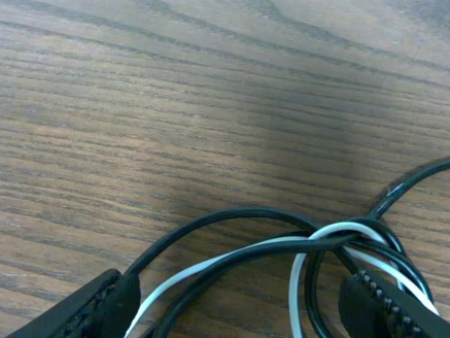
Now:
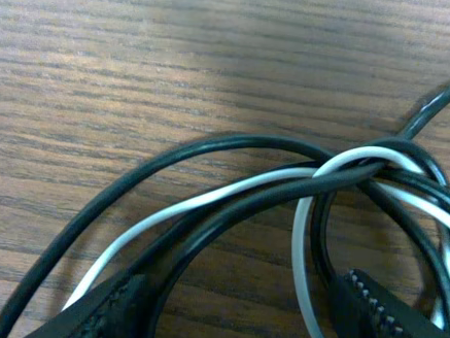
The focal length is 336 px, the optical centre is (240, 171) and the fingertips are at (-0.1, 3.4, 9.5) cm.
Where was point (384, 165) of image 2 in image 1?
[358, 236]
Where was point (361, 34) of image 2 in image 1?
[357, 132]
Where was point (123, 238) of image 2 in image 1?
[171, 282]
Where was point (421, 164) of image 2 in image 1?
[385, 237]
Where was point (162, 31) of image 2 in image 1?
[208, 124]
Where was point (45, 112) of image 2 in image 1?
[120, 183]
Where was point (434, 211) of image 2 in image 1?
[393, 272]
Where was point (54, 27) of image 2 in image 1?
[128, 118]
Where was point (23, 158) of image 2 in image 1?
[103, 217]
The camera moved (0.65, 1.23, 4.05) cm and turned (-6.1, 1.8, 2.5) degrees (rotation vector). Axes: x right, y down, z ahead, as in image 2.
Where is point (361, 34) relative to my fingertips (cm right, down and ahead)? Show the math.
In image 1: (357, 132)
Lens distortion: small
With the camera's turn undone = (357, 132) rotated by (6.1, -1.8, -2.5) degrees = (345, 91)
Disparity in y = 91 - 34 = 57 px
Pixels from centre = 91 - 171 = -80 px
Depth = (focal length · move down - pixels from centre · move ahead) / disparity = (336 · 1.23 - (-80) · 4.05) / 57 = (413.28 - (-324)) / 57 = 737.28 / 57 = 12.9 cm
Right of the camera = (x - centre x) · depth / focal length = (361 - 240) · 12.9 / 336 = 4.6 cm
Down from the camera = (y - centre y) · depth / focal length = (34 - 171) · 12.9 / 336 = -5.3 cm
From the fingertips = (right, down, depth) - fingertips = (4.6, -5.3, 12.9) - (-0.1, 3.4, 9.5) = (4.7, -8.7, 3.4) cm
Between the fingers? no
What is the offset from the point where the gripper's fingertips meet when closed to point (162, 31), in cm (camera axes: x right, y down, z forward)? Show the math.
In image 1: (208, 124)
Lens distortion: small
With the camera's turn undone = (208, 124) rotated by (6.1, -1.8, -2.5) degrees = (194, 88)
Disparity in y = 88 - 31 = 57 px
Pixels from centre = 88 - 171 = -83 px
Depth = (focal length · move down - pixels from centre · move ahead) / disparity = (336 · 1.23 - (-83) · 4.05) / 57 = (413.28 - (-336.15)) / 57 = 749.43 / 57 = 13.1 cm
Right of the camera = (x - centre x) · depth / focal length = (162 - 240) · 13.1 / 336 = -3.0 cm
Down from the camera = (y - centre y) · depth / focal length = (31 - 171) · 13.1 / 336 = -5.5 cm
From the fingertips = (right, down, depth) - fingertips = (-3.0, -5.5, 13.1) - (-0.1, 3.4, 9.5) = (-2.9, -8.9, 3.6) cm
Between the fingers? no
